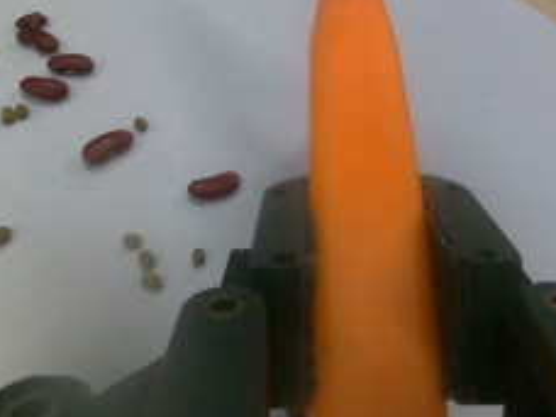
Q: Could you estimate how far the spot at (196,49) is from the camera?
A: 21.1 cm
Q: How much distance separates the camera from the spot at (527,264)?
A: 17.4 cm
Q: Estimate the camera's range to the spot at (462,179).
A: 19.1 cm
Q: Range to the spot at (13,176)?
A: 17.2 cm
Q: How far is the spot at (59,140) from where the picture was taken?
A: 18.1 cm
